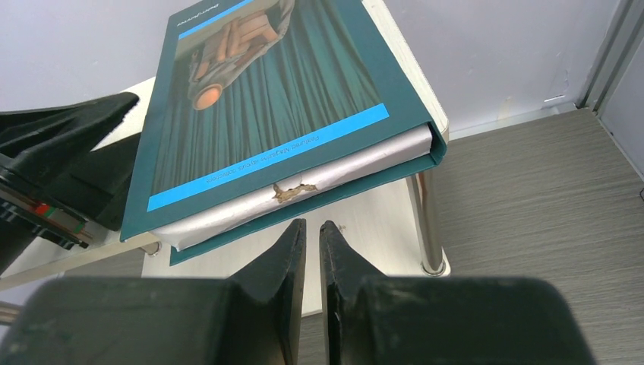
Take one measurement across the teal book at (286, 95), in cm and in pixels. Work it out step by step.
Actual size ≈ 17.3 cm
Opposite edges: (138, 151), (393, 55)
Size in the image = √((393 − 138)² + (151 − 55)²) = 272 px
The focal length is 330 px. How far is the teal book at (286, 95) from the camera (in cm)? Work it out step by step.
Depth = focal length × actual size / size in the image = 330 × 17.3 / 272 = 21.0 cm
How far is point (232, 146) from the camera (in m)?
0.189
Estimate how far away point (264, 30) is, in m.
0.249
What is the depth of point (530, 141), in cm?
54.5
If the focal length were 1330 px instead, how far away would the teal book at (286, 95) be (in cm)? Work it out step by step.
Depth = focal length × actual size / size in the image = 1330 × 17.3 / 272 = 84.6 cm
